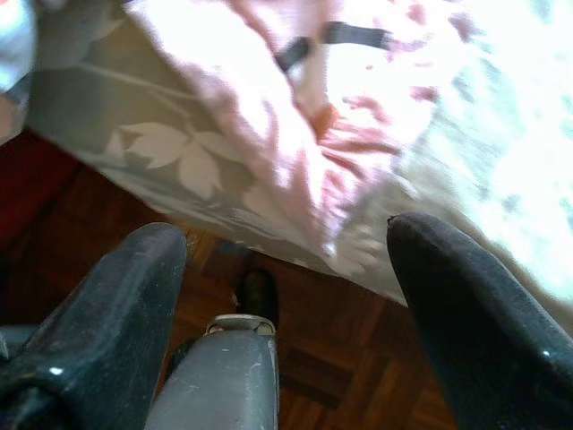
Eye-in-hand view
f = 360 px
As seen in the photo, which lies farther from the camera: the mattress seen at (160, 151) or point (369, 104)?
mattress seen at (160, 151)
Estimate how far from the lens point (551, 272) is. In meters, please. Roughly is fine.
0.23
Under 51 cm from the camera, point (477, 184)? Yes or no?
yes
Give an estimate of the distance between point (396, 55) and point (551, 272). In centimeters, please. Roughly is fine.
17
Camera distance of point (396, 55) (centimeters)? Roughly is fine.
21
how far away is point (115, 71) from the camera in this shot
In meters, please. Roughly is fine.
0.23
